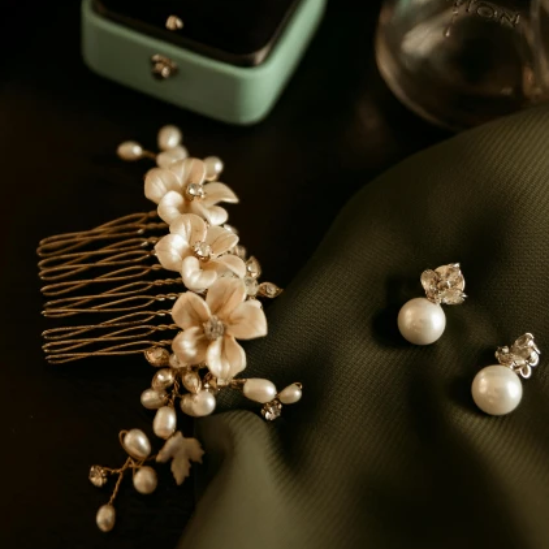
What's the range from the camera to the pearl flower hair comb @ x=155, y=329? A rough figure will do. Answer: Its depth is about 391 mm.
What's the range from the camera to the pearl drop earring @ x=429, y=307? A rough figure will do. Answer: Its depth is about 377 mm.
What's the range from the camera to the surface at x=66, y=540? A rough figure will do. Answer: Its depth is about 380 mm.
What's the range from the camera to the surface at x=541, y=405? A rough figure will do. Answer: Its depth is about 370 mm.
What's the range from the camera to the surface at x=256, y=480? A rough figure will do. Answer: Its depth is about 362 mm.
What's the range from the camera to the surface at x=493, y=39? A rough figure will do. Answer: Its depth is about 440 mm.
